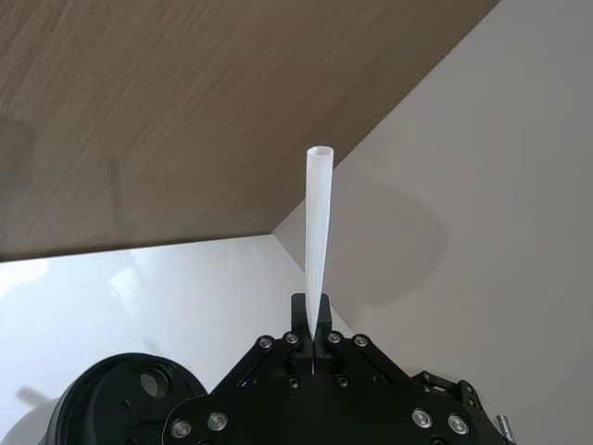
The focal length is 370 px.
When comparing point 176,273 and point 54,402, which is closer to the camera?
point 54,402

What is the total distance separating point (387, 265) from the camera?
634mm

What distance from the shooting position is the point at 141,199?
1.129ft

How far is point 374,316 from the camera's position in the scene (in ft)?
2.109

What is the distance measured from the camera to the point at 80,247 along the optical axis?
0.342 meters

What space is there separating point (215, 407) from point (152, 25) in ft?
0.683

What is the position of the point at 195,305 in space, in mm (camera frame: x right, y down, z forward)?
(-121, 105, 433)

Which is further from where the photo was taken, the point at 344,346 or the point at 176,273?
the point at 176,273

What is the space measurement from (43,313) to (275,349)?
0.225 metres

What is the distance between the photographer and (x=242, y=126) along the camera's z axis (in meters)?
0.354

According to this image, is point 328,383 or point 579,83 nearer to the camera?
point 328,383

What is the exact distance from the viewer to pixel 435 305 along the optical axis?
0.601 metres

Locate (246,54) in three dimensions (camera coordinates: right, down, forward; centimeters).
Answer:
(-4.0, -12.6, 28.1)

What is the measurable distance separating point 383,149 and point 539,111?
23.2 centimetres

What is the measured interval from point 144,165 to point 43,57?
12.6cm

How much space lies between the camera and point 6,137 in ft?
0.692

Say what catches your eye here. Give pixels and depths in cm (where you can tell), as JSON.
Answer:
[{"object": "straw", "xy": [317, 233]}, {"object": "cup", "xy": [126, 402], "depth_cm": 16.1}]

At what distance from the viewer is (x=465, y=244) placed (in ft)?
1.904
